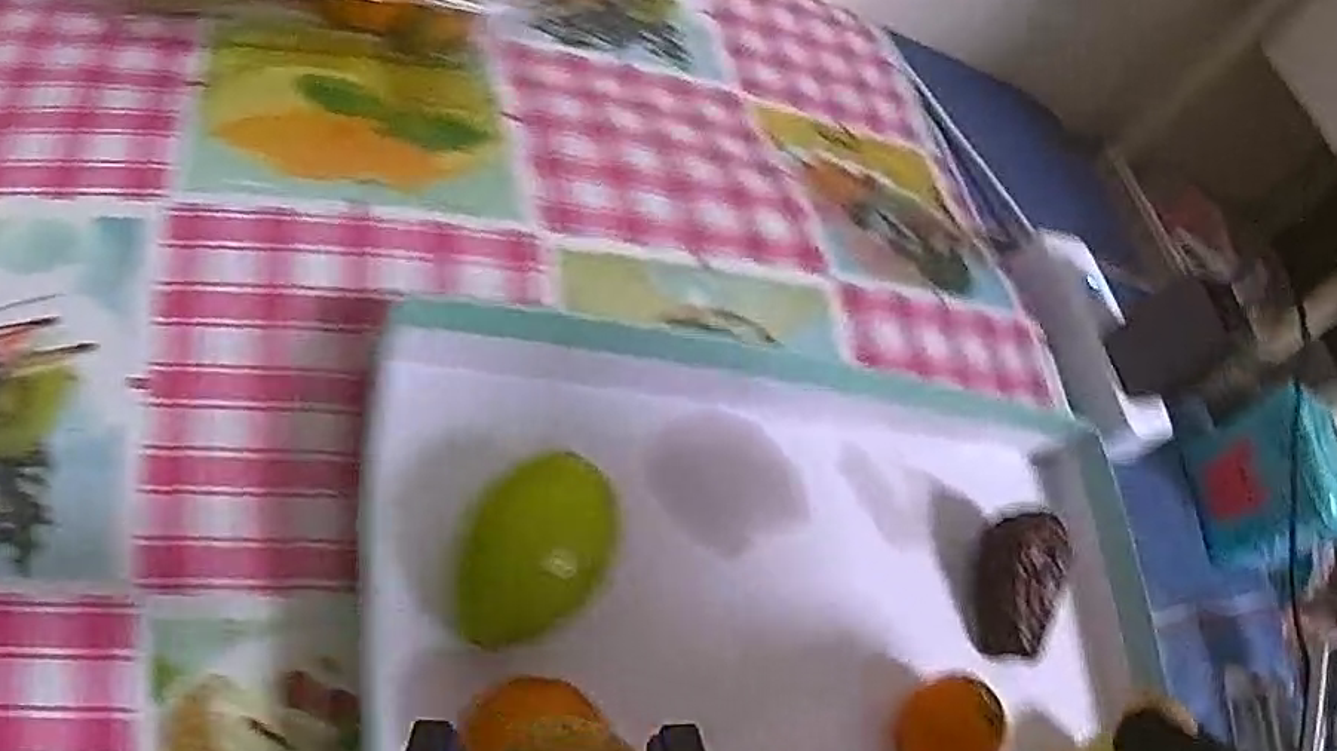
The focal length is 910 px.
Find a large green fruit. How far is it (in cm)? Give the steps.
Pixel: (540, 538)
Endpoints: (537, 456), (537, 635)
Size in pixels = 635 - 456 = 179 px
True size ≈ 4.4 cm
Depth = focal length × true size / size in pixels = 910 × 4.4 / 179 = 22.4 cm
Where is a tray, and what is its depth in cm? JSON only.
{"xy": [796, 503], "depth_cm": 29.2}
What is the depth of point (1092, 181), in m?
0.533
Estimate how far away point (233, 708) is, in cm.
20.9
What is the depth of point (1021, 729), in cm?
28.9
